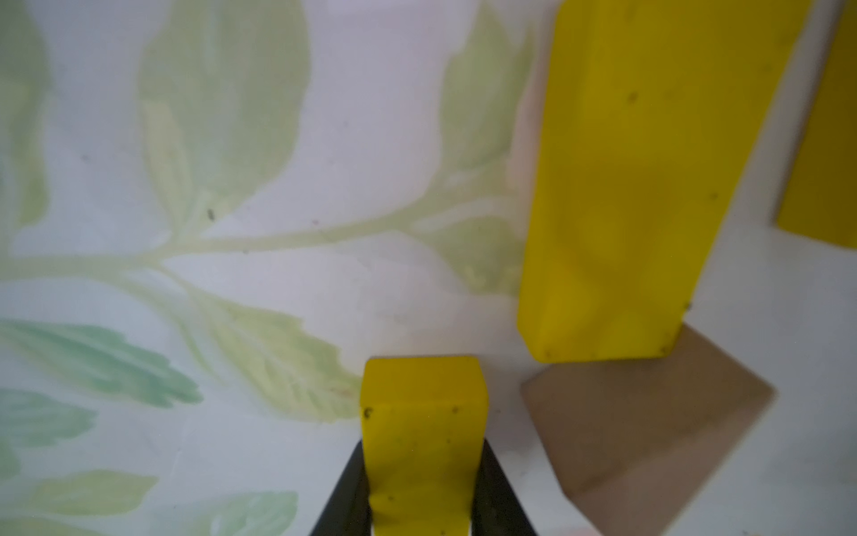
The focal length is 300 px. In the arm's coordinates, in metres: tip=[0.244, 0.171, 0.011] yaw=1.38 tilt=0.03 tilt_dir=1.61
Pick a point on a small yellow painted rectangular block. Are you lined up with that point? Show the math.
Small yellow painted rectangular block: pixel (424, 418)
Where the gripper would land: (422, 451)
Error right in the picture ≈ 0.001 m
Error up in the picture ≈ 0.029 m
Picture right, in the arm's axes = (cos(yaw), sin(yaw)) = (cos(1.38), sin(1.38)) = (0.190, 0.982)
Picture up, in the arm's axes = (-sin(yaw), cos(yaw)) = (-0.982, 0.190)
Move = error right * picture right + error up * picture up = 0.001 * (0.190, 0.982) + 0.029 * (-0.982, 0.190) = (-0.028, 0.006) m
Target = tip + move = (0.244, 0.171) + (-0.028, 0.006) = (0.216, 0.177) m
Length of the move = sqrt((-0.028)^2 + 0.006^2) = 0.029 m
Lined up (within 0.02 m)? 0.029 >= 0.02, so no
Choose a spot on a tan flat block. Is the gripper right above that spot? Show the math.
Tan flat block: pixel (650, 418)
Where the gripper would land: (422, 451)
Error right in the picture ≈ 0.046 m
Error up in the picture ≈ 0.036 m
Picture right, in the arm's axes = (cos(yaw), sin(yaw)) = (cos(1.38), sin(1.38)) = (0.190, 0.982)
Picture up, in the arm's axes = (-sin(yaw), cos(yaw)) = (-0.982, 0.190)
Move = error right * picture right + error up * picture up = 0.046 * (0.190, 0.982) + 0.036 * (-0.982, 0.190) = (-0.027, 0.052) m
Target = tip + move = (0.244, 0.171) + (-0.027, 0.052) = (0.217, 0.223) m
Length of the move = sqrt((-0.027)^2 + 0.052^2) = 0.059 m
Lined up (within 0.02 m)? 0.059 >= 0.02, so no
